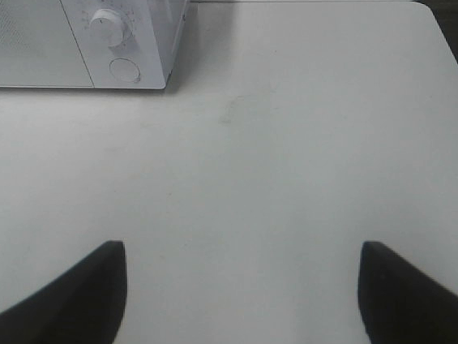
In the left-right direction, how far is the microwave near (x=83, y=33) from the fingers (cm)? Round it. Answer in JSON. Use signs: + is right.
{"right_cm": -18}
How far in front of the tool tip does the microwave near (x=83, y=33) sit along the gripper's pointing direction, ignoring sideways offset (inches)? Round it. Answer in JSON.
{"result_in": 15}
